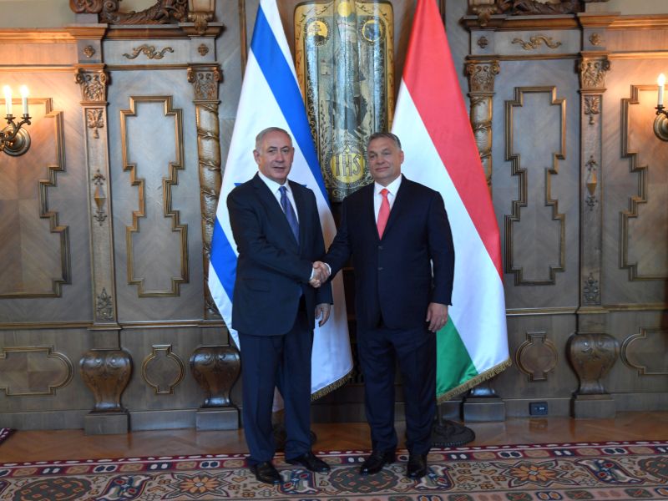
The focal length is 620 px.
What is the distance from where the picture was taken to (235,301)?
9.66ft

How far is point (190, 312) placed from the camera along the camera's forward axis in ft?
12.7

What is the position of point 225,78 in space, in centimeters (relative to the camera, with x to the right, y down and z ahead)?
(-67, -105, 376)

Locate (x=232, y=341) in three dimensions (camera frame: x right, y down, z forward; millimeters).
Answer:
(-632, 565, 3834)

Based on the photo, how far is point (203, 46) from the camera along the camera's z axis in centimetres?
371

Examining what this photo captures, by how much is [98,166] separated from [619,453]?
3371mm

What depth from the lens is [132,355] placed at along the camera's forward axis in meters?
3.86

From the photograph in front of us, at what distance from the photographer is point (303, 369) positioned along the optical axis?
10.1ft

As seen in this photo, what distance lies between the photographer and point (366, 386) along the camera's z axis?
304 cm

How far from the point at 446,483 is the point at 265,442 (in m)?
0.89

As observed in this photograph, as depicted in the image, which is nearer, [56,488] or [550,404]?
[56,488]

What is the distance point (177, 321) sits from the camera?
3873 mm

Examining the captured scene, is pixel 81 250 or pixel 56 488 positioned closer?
pixel 56 488

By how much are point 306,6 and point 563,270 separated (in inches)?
90.4

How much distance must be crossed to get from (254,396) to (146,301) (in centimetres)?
125

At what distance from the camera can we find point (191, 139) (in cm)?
380

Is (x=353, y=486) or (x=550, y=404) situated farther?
(x=550, y=404)

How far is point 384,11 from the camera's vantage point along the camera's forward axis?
3752 mm

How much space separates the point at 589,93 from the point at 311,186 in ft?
6.06

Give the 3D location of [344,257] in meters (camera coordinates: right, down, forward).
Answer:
(0.05, 0.04, 3.06)

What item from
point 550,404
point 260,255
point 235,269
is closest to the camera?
point 260,255

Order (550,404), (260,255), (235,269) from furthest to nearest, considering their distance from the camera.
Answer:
1. (550,404)
2. (235,269)
3. (260,255)

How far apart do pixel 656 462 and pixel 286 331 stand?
1.98 metres
